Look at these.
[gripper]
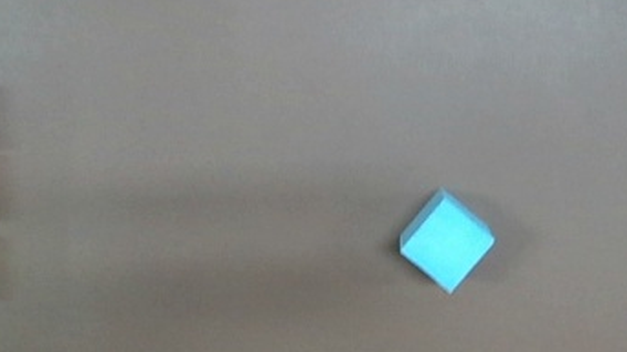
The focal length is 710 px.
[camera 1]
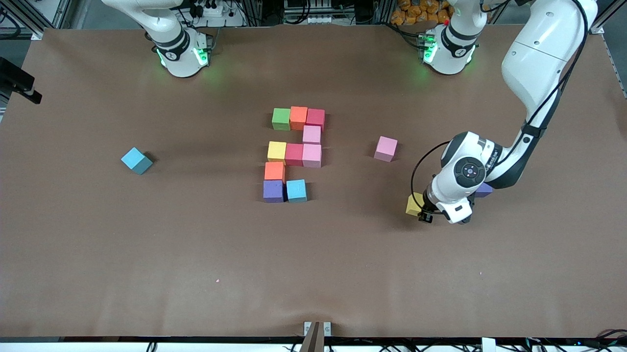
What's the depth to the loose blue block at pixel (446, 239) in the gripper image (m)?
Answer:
0.61m.
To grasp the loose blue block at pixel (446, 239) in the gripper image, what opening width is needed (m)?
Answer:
0.07m.
